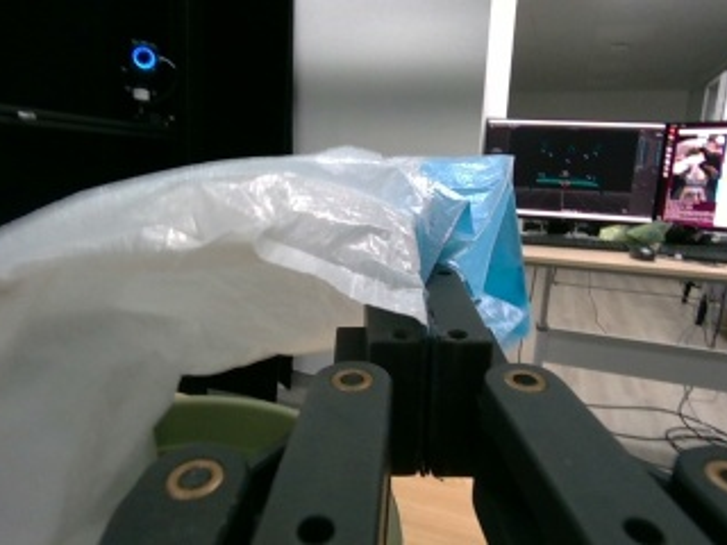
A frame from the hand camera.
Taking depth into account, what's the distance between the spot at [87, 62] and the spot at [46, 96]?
The distance of the spot at [87, 62] from the spot at [46, 96] is about 0.15 m.
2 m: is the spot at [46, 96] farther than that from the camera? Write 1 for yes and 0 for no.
0
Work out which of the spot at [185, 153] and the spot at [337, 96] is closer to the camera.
Between the spot at [185, 153] and the spot at [337, 96], the one that comes first in depth is the spot at [185, 153].
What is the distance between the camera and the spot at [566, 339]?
The spot at [566, 339] sits 1.86 m from the camera.
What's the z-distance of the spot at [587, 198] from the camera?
Judging by eye, the spot at [587, 198] is 1.75 m from the camera.
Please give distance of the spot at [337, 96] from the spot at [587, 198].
The segment joining the spot at [337, 96] and the spot at [587, 198] has a length of 0.99 m.
